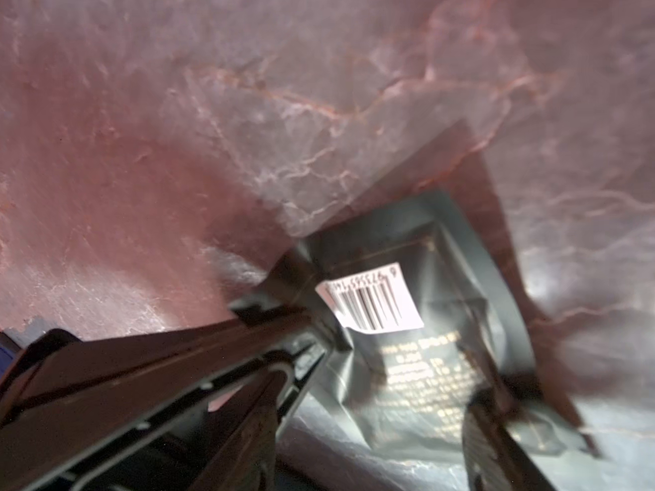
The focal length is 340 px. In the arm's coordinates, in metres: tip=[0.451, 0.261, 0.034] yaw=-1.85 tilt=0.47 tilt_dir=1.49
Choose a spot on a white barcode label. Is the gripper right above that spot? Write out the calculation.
White barcode label: pixel (368, 299)
Going straight down, the gripper lands at: (392, 375)
Offset right in the picture ≈ -0.009 m
Offset up in the picture ≈ 0.028 m
Picture right, in the arm's axes = (cos(yaw), sin(yaw)) = (cos(-1.85), sin(-1.85)) = (-0.276, -0.961)
Picture up, in the arm's axes = (-sin(yaw), cos(yaw)) = (0.961, -0.276)
Move = offset right × picture right + offset up × picture up = -0.009 × (-0.276, -0.961) + 0.028 × (0.961, -0.276) = (0.029, 0.001) m
New position = tip + move = (0.451, 0.261) + (0.029, 0.001) = (0.480, 0.262) m
Length of the move = √(0.029² + 0.001²) = 0.029 m
Lined up (within 0.02 m)? 0.029 ≥ 0.02, so no
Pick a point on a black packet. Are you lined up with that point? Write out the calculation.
Black packet: pixel (428, 324)
Going straight down, the gripper lands at: (392, 375)
Offset right in the picture ≈ 0.009 m
Offset up in the picture ≈ 0.027 m
Picture right, in the arm's axes = (cos(yaw), sin(yaw)) = (cos(-1.85), sin(-1.85)) = (-0.276, -0.961)
Picture up, in the arm's axes = (-sin(yaw), cos(yaw)) = (0.961, -0.276)
Move = offset right × picture right + offset up × picture up = 0.009 × (-0.276, -0.961) + 0.027 × (0.961, -0.276) = (0.023, -0.016) m
New position = tip + move = (0.451, 0.261) + (0.023, -0.016) = (0.474, 0.245) m
Length of the move = √(0.023² + (-0.016)²) = 0.028 m
Lined up (within 0.02 m)? 0.028 ≥ 0.02, so no
